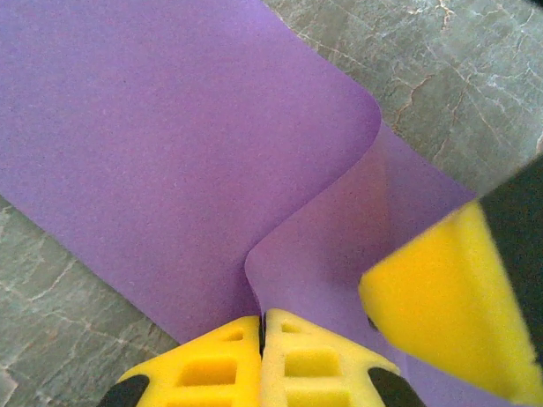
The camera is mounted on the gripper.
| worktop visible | Yes |
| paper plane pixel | Not in the image |
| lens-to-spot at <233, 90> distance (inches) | 4 |
